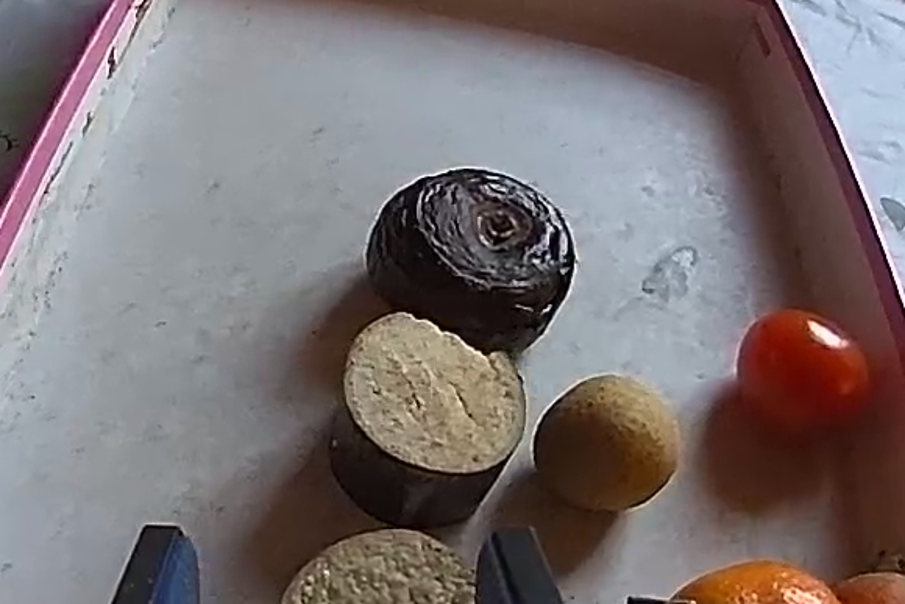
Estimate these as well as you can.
- What distance is there between the red tomato at (802, 373) and the tan round fruit at (603, 444)? Don't use digits.
- Five centimetres.
- Where along the depth axis is the red tomato at (802, 373), counting from the camera? Don't use digits.
- Eighteen centimetres.
